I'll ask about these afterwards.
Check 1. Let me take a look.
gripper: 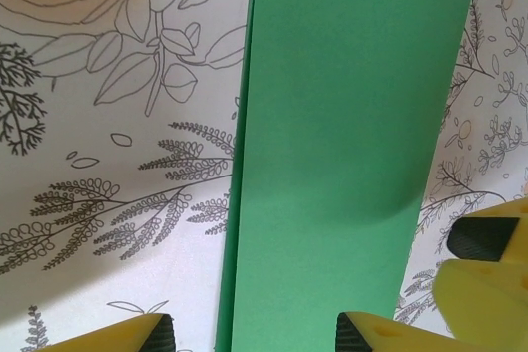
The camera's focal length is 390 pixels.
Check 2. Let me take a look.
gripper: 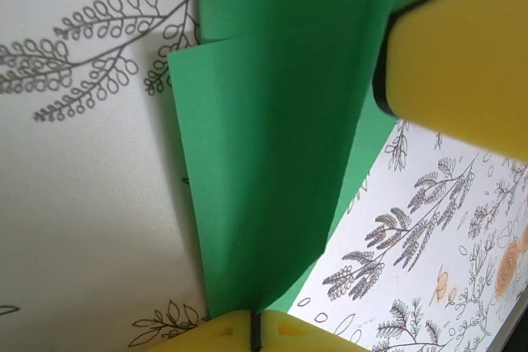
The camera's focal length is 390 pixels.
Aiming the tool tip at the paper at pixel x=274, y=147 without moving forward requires 0.1 inches right and 1.8 inches up.
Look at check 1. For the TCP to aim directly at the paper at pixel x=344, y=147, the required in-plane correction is 1.3 inches right and 1.0 inches up.
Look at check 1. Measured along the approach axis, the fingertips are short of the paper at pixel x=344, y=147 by 2.4 inches.
